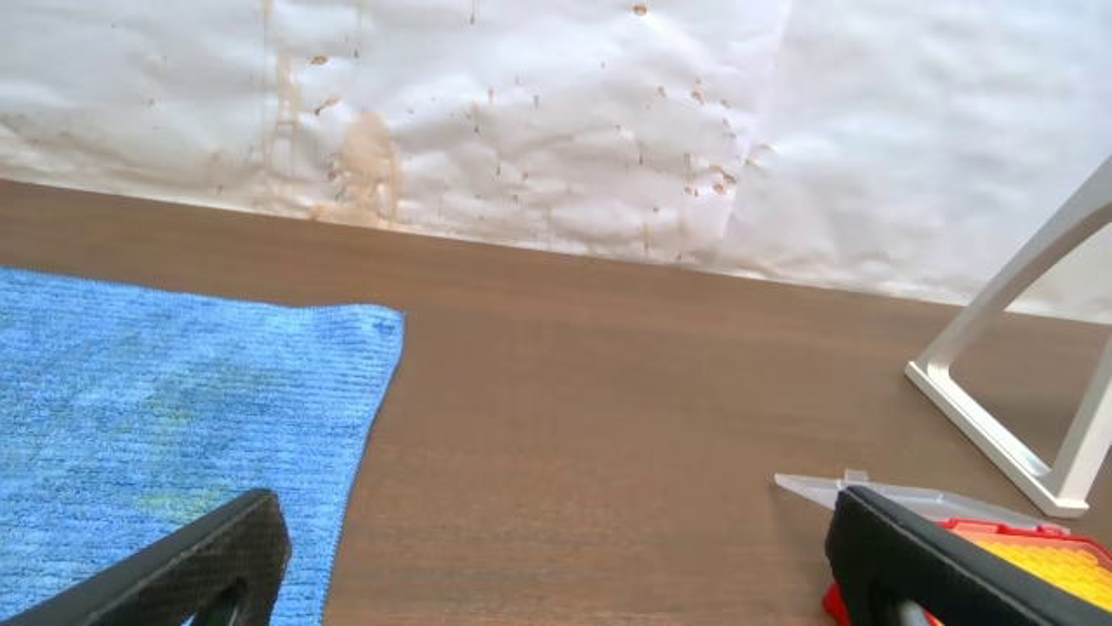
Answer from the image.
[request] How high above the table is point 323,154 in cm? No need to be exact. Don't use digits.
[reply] Seven centimetres.
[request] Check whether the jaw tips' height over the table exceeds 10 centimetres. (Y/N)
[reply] Y.
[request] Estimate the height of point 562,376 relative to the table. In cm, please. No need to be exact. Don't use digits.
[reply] Zero centimetres.
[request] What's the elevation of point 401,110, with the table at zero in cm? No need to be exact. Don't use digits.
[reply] Twelve centimetres.
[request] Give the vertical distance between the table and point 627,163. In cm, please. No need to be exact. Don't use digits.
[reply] Eleven centimetres.
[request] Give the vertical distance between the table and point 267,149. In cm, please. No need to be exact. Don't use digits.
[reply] Seven centimetres.
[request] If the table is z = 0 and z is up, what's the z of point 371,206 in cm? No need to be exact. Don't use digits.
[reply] Two centimetres.
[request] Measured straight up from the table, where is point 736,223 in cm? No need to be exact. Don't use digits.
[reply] Six centimetres.
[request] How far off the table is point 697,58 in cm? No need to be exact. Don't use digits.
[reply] Twenty-two centimetres.
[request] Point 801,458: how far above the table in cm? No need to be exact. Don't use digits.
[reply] Zero centimetres.
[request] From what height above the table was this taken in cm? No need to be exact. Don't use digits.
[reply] Twenty-five centimetres.
